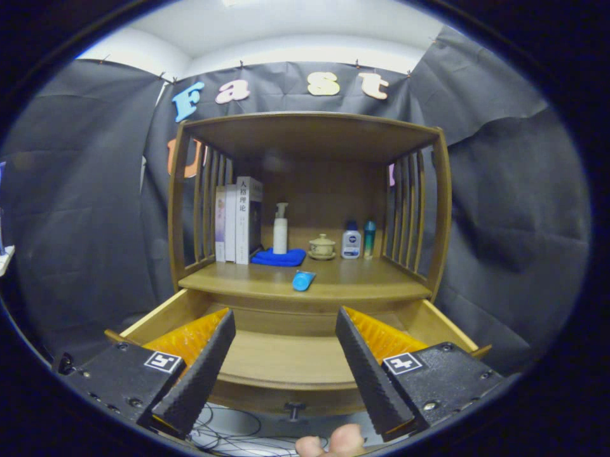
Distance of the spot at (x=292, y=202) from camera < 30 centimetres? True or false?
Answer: false
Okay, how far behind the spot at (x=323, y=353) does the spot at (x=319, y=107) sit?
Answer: 64.5 centimetres
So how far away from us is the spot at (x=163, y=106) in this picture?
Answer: 82.6 centimetres
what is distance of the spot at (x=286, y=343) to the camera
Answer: 34.6 centimetres
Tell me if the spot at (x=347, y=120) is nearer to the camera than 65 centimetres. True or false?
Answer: true
